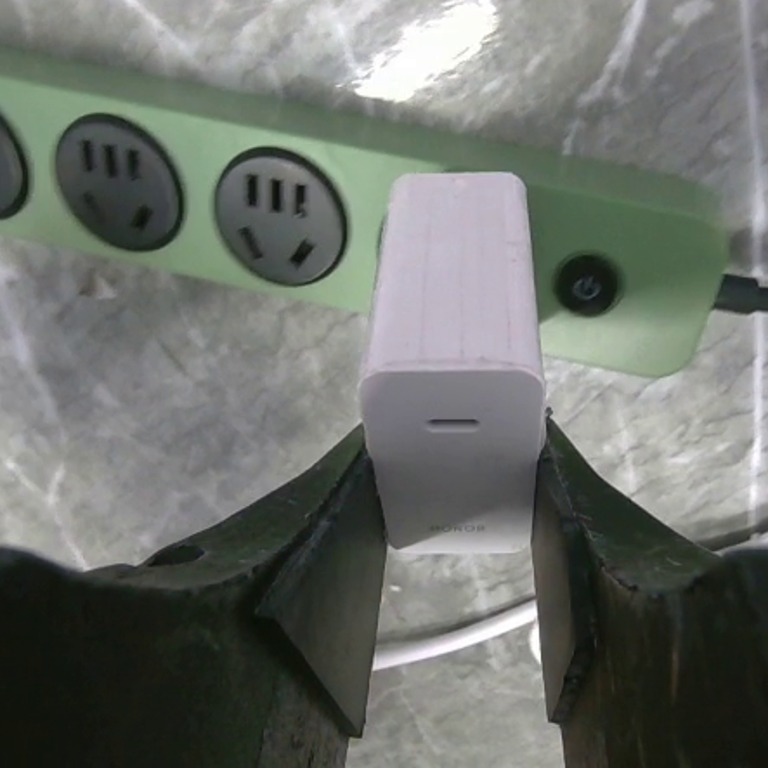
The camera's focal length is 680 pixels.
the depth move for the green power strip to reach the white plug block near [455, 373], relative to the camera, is closer
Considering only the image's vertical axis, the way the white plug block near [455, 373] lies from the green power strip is down.
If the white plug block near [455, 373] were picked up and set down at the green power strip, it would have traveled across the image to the right.
